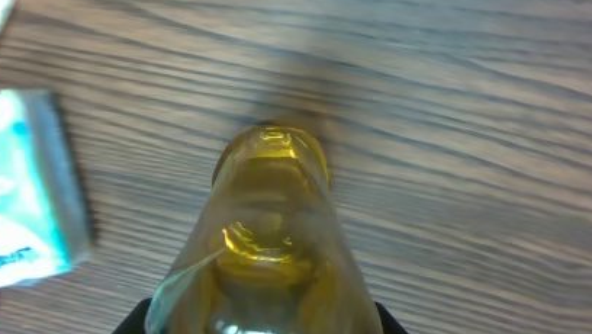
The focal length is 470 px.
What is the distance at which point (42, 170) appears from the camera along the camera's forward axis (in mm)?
181

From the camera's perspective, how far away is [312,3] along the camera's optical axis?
18.6 cm

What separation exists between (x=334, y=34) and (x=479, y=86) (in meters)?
0.06

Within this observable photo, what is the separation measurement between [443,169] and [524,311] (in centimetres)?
7.0

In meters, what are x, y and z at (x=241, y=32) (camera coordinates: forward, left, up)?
(0.189, 0.022, 0.055)

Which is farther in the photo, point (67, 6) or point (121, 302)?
point (121, 302)

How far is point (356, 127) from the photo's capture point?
0.632ft

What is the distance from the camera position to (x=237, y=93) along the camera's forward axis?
193 millimetres

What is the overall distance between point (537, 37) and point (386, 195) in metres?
0.08

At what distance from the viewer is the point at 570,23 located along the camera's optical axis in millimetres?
182

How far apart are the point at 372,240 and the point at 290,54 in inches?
3.31

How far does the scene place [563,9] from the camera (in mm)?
181

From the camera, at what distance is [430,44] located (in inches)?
7.31

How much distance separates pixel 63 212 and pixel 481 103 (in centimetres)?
17.4

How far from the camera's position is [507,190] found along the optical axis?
0.19 meters

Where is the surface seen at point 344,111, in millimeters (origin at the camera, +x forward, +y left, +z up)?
(192, -20, 23)

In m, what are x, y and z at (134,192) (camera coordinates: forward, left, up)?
(0.203, 0.071, -0.011)

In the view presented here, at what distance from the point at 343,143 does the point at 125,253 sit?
4.24 inches

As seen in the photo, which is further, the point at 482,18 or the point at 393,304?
the point at 393,304

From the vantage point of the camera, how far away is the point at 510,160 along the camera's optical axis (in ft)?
0.63

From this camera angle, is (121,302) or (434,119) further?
(121,302)
